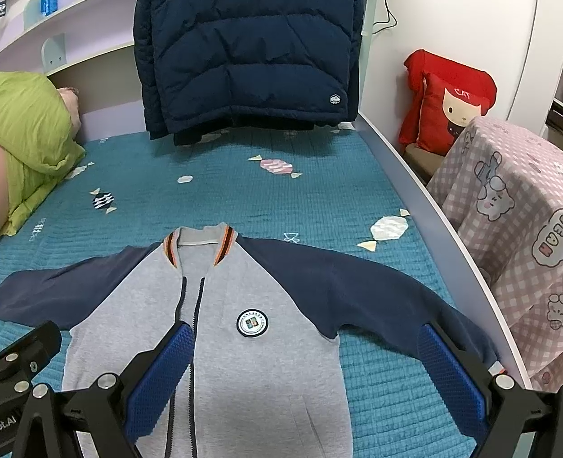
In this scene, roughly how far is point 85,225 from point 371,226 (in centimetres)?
70.8

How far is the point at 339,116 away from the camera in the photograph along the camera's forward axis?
65.3 cm

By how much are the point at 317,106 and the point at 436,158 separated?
0.563 metres

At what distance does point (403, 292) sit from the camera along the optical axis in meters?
0.430

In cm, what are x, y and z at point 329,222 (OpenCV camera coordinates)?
(10.1, -1.4, 58.4)

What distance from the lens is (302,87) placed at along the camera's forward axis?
61.1 centimetres

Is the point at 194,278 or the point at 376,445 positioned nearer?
the point at 376,445

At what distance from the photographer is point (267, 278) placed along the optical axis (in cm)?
46.8

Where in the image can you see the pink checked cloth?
(551, 232)

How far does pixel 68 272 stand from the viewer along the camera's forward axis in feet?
1.549

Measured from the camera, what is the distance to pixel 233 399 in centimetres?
31.4

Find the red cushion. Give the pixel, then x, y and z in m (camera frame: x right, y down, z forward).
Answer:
[449, 106], at (0.624, -0.483, 0.844)

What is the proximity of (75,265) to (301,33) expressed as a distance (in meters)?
0.721

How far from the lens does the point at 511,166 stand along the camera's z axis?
315 mm

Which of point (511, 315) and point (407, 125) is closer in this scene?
point (511, 315)

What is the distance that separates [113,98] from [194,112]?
0.591 m

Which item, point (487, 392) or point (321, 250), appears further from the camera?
point (321, 250)

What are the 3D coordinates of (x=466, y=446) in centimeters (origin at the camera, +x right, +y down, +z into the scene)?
(25.4, 30.1, 22.8)

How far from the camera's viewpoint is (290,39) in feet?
1.767
